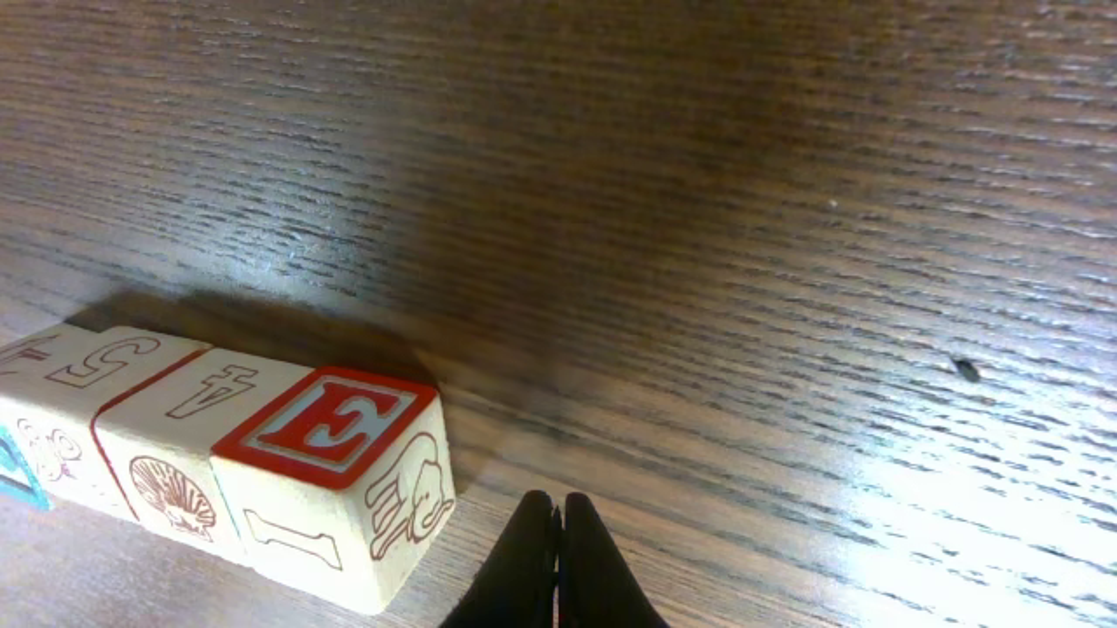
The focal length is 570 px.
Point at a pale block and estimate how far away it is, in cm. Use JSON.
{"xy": [332, 464], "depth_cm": 9.4}
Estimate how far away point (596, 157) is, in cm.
8.2
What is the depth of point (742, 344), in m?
0.09
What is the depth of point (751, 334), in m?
0.09
